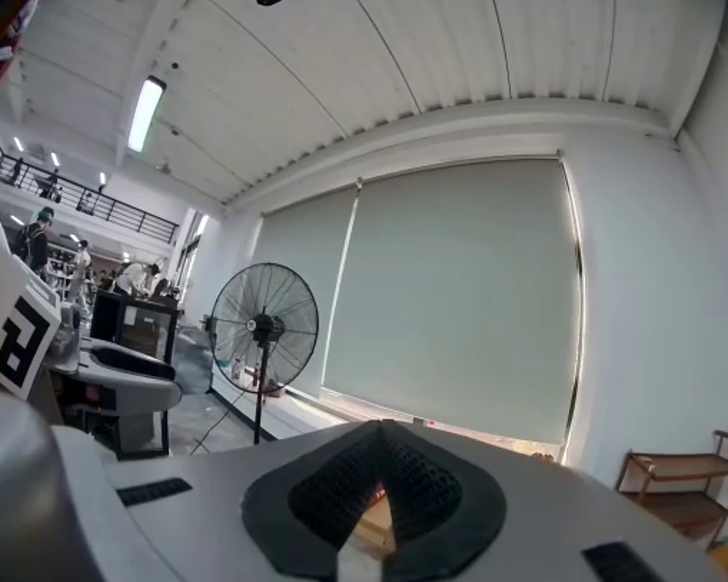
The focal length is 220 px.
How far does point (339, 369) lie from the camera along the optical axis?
63.78 inches

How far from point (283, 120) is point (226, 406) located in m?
3.088

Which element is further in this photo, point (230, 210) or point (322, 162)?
point (230, 210)

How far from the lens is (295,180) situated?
7.880 feet

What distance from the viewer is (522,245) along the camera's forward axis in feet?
3.799

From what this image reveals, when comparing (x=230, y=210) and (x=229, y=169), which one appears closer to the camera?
(x=229, y=169)

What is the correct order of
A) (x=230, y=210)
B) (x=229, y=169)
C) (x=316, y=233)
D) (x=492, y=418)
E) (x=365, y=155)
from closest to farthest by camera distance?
(x=492, y=418) < (x=365, y=155) < (x=316, y=233) < (x=229, y=169) < (x=230, y=210)

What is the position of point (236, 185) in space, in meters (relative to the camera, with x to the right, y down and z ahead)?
(-1.909, -1.603, 2.899)

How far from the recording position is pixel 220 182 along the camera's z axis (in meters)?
2.823

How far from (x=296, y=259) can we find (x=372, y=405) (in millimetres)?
1634

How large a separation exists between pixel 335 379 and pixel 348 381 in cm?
12.7

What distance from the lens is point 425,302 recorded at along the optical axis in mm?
1404

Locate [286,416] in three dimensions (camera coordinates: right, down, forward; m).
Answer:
(-0.643, 1.005, 1.546)

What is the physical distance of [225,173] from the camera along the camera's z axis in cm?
263.0

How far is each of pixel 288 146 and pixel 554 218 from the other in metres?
2.543

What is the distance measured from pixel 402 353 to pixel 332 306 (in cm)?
74.4

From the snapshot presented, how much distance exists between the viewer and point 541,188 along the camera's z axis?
116.5 cm

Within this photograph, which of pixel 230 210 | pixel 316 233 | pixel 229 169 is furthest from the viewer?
pixel 230 210

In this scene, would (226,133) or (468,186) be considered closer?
(468,186)

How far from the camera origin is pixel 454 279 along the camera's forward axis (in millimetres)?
1342

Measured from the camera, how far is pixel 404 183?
1793 millimetres

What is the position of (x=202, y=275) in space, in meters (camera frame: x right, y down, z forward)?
(-2.877, -0.326, 3.431)

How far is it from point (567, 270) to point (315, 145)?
2.477 meters
